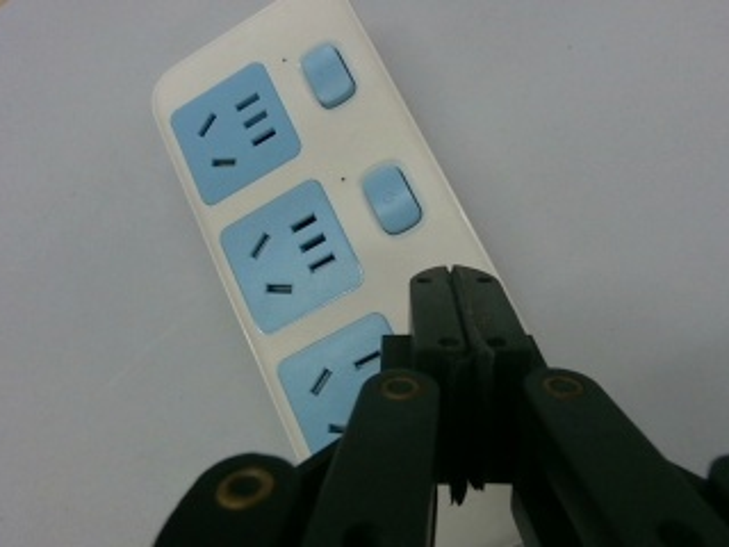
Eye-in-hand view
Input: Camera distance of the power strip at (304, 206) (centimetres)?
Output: 14.2 cm
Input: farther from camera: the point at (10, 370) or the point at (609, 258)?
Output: the point at (10, 370)
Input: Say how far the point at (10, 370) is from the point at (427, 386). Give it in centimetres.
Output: 19.4 cm
